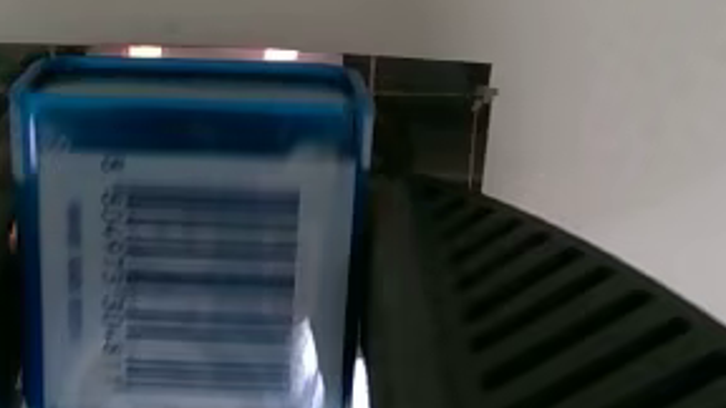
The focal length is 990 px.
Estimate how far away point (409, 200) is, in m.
0.116
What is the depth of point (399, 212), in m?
0.113
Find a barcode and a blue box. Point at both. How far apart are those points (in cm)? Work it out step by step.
Barcode: pixel (207, 253), depth ≈ 10.9 cm
Blue box: pixel (187, 190), depth ≈ 10.7 cm
Gap in the image plane ≈ 0.7 cm
Depth gap = 10.9 − 10.7 = 0.2 cm
Total distance = √(gap in the image plane² + depth gap²) = √(0.7² + 0.2²) = 0.7 cm
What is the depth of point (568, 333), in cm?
9.2
